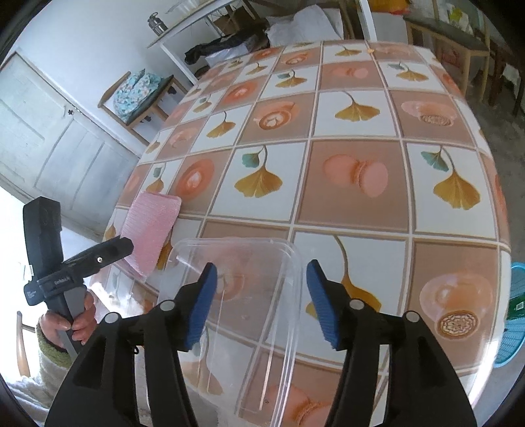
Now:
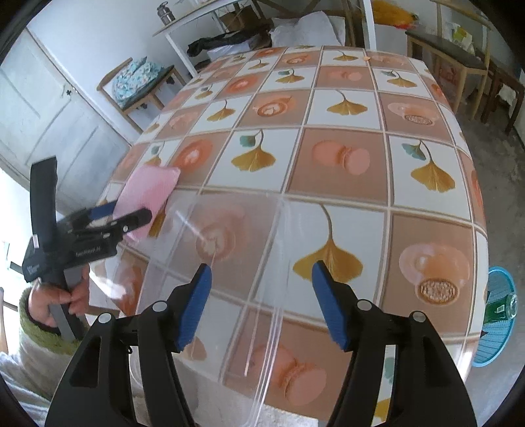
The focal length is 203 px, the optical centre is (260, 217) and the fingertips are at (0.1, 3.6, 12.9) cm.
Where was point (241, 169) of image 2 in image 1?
[245, 194]
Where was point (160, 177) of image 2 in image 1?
[162, 206]
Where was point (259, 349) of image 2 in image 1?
[273, 388]
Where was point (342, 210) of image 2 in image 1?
[359, 240]
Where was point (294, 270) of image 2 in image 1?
[306, 312]
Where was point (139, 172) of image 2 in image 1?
[141, 199]
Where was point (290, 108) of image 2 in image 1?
[294, 117]
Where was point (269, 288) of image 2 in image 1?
[281, 330]
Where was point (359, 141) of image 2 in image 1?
[374, 153]
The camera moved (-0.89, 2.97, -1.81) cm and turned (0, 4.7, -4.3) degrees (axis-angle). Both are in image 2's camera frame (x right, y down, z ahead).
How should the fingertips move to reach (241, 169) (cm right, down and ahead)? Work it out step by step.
Same point in image 1: (245, 194)
Lens distortion: too large to triangulate
Depth ~ 22.5 cm
Right of the camera ~ -2.1 cm
Down from the camera ~ -5.5 cm
From the fingertips = (right, down, depth) - fingertips = (-2.1, -5.5, 22.5) - (0.1, 3.6, 12.9) = (-2.2, -9.1, 9.6) cm
Between the fingers? no
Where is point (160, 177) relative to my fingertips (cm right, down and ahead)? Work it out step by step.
Same point in image 1: (162, 206)
Lens distortion: too large to triangulate
Depth ~ 24.3 cm
Right of the camera ~ -13.2 cm
Down from the camera ~ -5.4 cm
From the fingertips = (right, down, depth) - fingertips = (-13.2, -5.4, 24.3) - (0.1, 3.6, 12.9) = (-13.3, -9.0, 11.4) cm
Between the fingers? no
